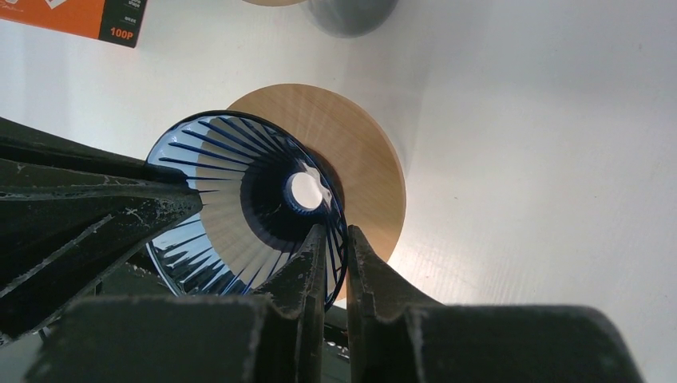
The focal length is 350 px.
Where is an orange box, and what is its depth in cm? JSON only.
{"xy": [104, 20], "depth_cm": 32.4}
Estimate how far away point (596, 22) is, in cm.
24.7
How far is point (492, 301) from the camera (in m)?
0.304
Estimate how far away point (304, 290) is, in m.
0.079
